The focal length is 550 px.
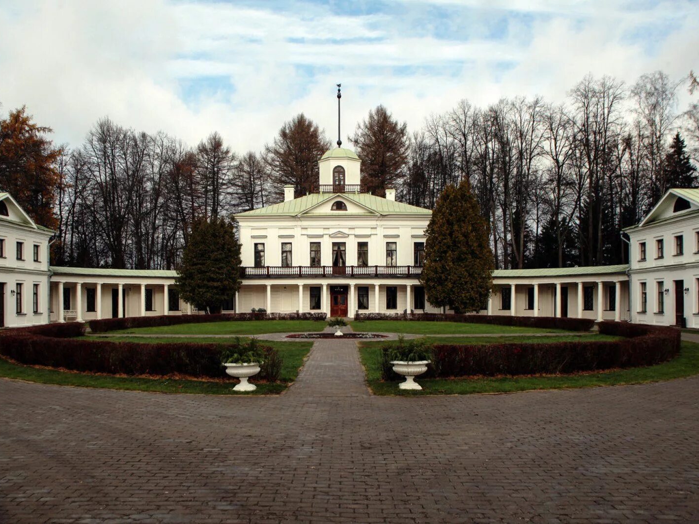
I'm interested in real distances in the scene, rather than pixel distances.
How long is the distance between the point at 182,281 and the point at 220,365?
28.9 metres

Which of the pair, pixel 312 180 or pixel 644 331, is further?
pixel 312 180

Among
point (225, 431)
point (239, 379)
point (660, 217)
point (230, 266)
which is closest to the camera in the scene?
point (225, 431)

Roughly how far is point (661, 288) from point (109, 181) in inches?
1761

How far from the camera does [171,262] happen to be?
173 ft

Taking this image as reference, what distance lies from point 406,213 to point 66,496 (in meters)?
40.7

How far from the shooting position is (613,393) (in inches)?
457

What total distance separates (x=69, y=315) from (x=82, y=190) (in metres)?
12.9

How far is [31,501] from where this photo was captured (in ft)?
17.4

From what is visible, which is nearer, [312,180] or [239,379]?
[239,379]

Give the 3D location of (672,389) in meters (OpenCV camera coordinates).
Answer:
(7.02, 2.78, 12.05)

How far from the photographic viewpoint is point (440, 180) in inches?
2126

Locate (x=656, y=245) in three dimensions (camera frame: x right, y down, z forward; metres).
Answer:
(18.67, -0.99, 33.68)

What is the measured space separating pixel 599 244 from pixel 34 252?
132 feet

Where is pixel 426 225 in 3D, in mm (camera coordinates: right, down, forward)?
(6354, -3039, 45288)

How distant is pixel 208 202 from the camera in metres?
52.7

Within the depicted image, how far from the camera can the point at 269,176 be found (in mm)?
56475

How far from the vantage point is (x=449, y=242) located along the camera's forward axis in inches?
1553

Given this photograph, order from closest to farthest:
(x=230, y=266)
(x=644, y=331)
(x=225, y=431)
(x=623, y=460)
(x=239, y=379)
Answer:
(x=623, y=460), (x=225, y=431), (x=239, y=379), (x=644, y=331), (x=230, y=266)

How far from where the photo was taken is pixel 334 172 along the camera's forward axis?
161 feet

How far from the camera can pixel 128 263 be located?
173ft

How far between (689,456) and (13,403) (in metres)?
11.1

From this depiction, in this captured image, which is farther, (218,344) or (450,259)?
(450,259)
